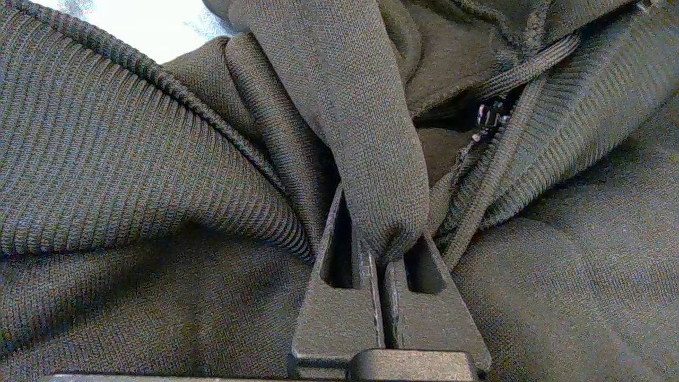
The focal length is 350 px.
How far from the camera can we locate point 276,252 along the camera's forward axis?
4.79 inches

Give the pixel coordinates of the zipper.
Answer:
[490,118]

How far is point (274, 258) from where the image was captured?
121 mm

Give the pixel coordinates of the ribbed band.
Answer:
(106, 159)
